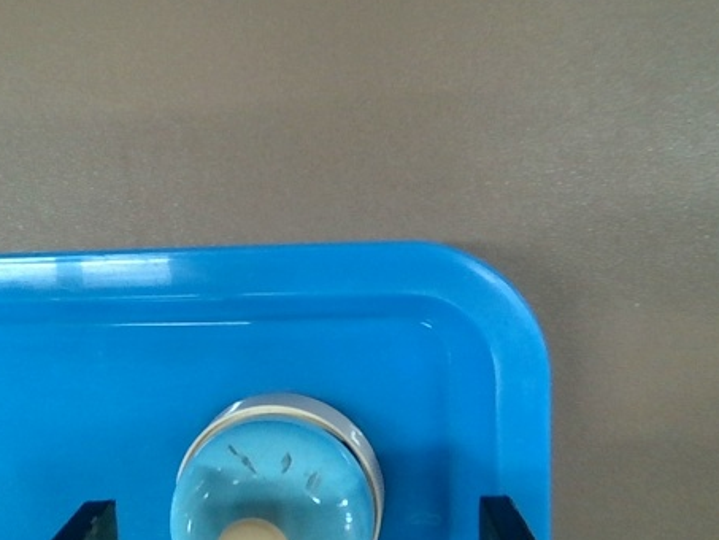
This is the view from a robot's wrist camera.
<question>Does dragging the blue tray at <511, 362> rightward take it away from the middle of the image?</question>
<answer>yes</answer>
<question>Would a gripper entering from the left border of the photo reach the blue tray at <511, 362> sooner than one entering from the right border?</question>
<answer>no</answer>
